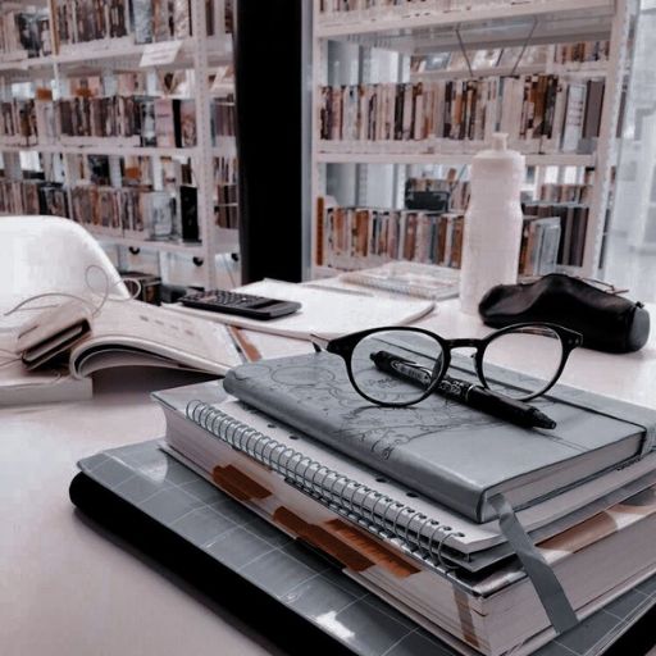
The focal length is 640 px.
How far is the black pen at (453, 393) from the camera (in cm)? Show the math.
Opposite edges: (370, 358), (555, 427)
True size across the view ≈ 12.1 cm
Size in the image = √((555 - 370)² + (427 - 358)²) = 197 px
Distance from the camera = focal length · true size / size in the image = 640 · 12.1 / 197 = 39.3 cm
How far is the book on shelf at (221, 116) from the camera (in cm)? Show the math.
Opposite edges: (212, 99), (214, 143)
True size across the view ≈ 18.3 cm
Size in the image = √((214 - 212)² + (143 - 99)²) = 44 px
Distance from the camera = focal length · true size / size in the image = 640 · 18.3 / 44 = 266.2 cm
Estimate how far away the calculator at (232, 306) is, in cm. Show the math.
Opposite edges: (184, 295), (294, 313)
True size across the view ≈ 15.0 cm
Size in the image = √((294 - 184)² + (313 - 295)²) = 111 px
Distance from the camera = focal length · true size / size in the image = 640 · 15.0 / 111 = 86.5 cm
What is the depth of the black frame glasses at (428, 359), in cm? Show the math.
Opposite edges: (324, 349), (580, 342)
True size across the view ≈ 17.1 cm
Size in the image = √((580 - 324)² + (349 - 342)²) = 256 px
Distance from the camera = focal length · true size / size in the image = 640 · 17.1 / 256 = 42.8 cm
